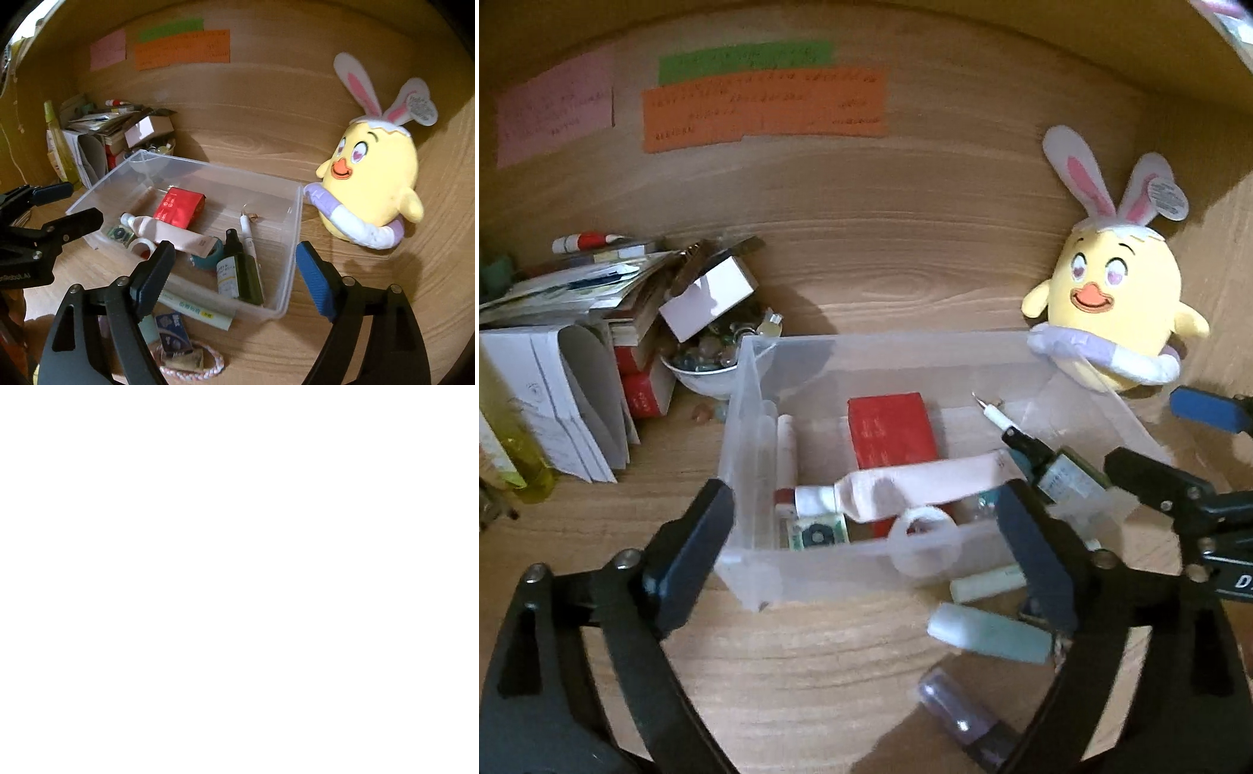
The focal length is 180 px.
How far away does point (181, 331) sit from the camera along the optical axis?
0.438 feet

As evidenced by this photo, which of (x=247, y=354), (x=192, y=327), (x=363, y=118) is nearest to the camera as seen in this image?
(x=247, y=354)

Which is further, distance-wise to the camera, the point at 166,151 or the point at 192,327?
the point at 166,151

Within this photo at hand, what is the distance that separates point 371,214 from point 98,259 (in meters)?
0.353

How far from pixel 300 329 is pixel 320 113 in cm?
30.8

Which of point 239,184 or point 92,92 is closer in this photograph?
point 239,184

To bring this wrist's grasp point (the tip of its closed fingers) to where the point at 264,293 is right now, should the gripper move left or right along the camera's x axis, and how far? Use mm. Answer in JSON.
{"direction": "right", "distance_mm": 32}

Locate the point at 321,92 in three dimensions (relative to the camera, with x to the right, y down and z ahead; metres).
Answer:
(0.139, -0.167, 0.236)

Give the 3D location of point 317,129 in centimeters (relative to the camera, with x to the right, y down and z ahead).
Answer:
(14.3, -11.6, 27.7)

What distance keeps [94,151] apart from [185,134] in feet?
0.626

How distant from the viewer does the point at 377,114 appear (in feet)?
0.591

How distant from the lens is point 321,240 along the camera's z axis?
241 mm

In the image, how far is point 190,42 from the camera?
0.230m

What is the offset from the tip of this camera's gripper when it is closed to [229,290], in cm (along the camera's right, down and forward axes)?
(-0.6, 4.7, 1.9)

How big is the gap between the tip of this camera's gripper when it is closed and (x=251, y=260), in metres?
0.056

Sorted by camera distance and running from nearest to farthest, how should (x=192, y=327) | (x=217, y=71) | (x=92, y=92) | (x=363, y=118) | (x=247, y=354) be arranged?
1. (x=247, y=354)
2. (x=192, y=327)
3. (x=363, y=118)
4. (x=217, y=71)
5. (x=92, y=92)

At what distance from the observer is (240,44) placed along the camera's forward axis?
0.219 m

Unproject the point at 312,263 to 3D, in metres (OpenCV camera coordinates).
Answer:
(0.041, 0.035, 0.086)

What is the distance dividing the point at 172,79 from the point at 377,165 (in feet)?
1.170

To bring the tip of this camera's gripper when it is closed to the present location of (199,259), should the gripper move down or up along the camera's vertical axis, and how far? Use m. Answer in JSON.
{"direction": "down", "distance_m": 0.032}

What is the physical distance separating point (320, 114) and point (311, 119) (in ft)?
0.065

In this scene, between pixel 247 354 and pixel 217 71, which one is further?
pixel 217 71

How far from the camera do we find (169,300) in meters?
0.159

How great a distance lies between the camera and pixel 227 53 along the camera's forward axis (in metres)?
0.234

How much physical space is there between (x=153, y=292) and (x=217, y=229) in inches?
7.15

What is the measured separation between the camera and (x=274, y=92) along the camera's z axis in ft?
0.856

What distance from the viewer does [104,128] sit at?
0.253 metres
